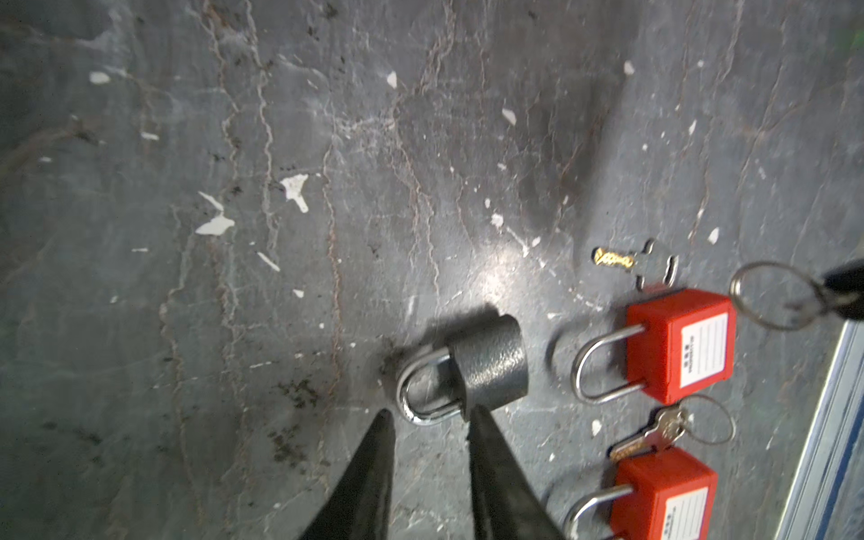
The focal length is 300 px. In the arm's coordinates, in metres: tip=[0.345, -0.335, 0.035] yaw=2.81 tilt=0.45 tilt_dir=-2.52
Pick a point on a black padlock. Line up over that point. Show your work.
Black padlock: at (491, 369)
Going straight down, the gripper lands at: (413, 395)
Error right in the picture: about 0.027 m
Error up in the picture: about 0.009 m
Picture right, in the arm's axes = (cos(yaw), sin(yaw)) = (cos(2.81), sin(2.81)) = (-0.946, 0.326)
Picture up, in the arm's axes = (-sin(yaw), cos(yaw)) = (-0.326, -0.946)
Move = error right * picture right + error up * picture up = 0.027 * (-0.946, 0.326) + 0.009 * (-0.326, -0.946) = (-0.028, 0.000) m
New position = tip + move = (0.345, -0.335) + (-0.028, 0.000) = (0.317, -0.335) m
Distance to move = sqrt((-0.028)^2 + 0.000^2) = 0.028 m
Lined up before the move (within 0.02 m)? 0.028 >= 0.02, so no
